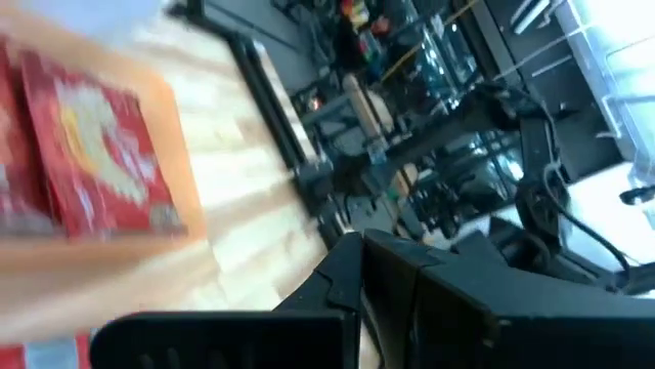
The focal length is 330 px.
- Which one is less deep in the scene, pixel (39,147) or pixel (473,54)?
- Pretty sure it's pixel (39,147).
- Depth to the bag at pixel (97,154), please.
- 26.1 cm from the camera.
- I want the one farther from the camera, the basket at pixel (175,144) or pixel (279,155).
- The farther one is pixel (279,155).
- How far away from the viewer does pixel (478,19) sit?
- It's roughly 365.3 cm from the lens.
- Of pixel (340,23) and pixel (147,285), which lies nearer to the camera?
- Pixel (147,285) is closer to the camera.
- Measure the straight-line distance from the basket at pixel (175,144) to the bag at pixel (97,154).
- 9.2 cm or so.
